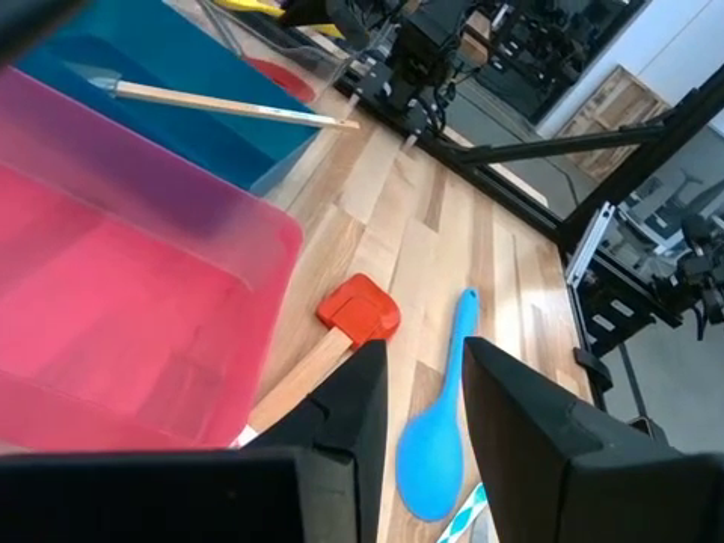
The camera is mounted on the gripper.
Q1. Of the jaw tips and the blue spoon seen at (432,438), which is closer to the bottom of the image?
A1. The blue spoon seen at (432,438)

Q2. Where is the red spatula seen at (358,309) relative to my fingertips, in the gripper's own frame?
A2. Left by 3.5 cm, down by 11.4 cm and forward by 28.6 cm

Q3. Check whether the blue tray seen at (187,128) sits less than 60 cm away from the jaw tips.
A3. Yep

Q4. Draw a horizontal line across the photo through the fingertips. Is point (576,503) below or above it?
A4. Below

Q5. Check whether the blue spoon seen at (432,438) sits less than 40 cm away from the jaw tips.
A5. Yep

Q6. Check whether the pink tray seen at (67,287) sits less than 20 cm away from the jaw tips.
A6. Nope

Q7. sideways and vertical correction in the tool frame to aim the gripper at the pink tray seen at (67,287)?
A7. Left by 20.5 cm and down by 5.2 cm

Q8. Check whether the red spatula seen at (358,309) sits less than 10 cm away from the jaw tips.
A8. Nope

